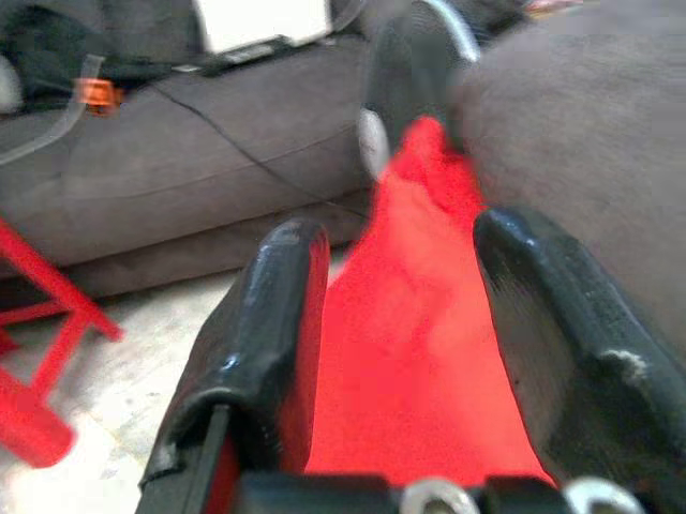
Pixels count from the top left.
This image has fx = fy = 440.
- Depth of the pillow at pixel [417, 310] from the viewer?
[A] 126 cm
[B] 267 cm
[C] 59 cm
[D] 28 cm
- [D]
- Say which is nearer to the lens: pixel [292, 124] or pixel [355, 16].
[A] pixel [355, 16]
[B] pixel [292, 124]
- [B]
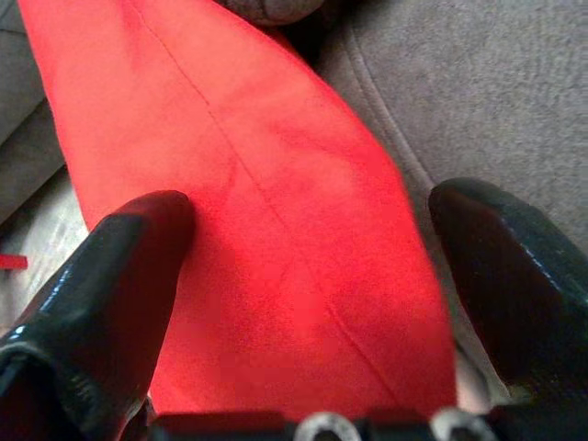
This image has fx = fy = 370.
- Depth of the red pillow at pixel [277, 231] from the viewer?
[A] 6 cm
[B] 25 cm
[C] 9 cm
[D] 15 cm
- [C]
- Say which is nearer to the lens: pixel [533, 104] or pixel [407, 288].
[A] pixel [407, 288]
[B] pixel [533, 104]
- [A]
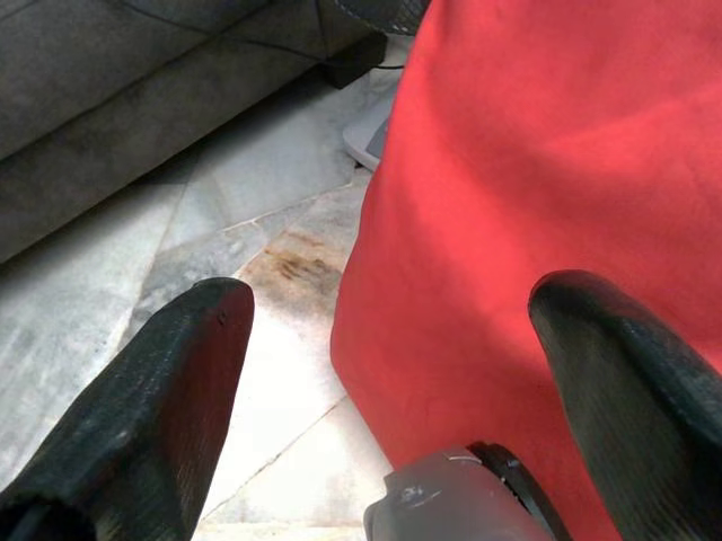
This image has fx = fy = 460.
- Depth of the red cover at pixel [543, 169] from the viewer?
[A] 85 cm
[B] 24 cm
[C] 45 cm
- [B]
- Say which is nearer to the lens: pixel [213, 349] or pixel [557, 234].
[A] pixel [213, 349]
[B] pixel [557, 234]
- [A]
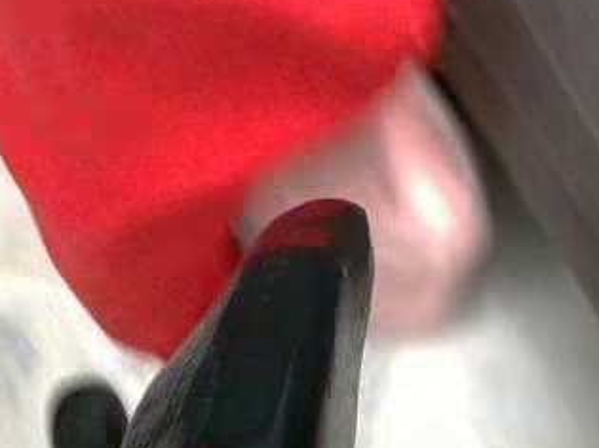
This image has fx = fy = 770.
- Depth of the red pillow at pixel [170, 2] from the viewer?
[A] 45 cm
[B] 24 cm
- [B]
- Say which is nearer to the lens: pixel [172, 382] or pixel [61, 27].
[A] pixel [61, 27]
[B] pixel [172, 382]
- [B]
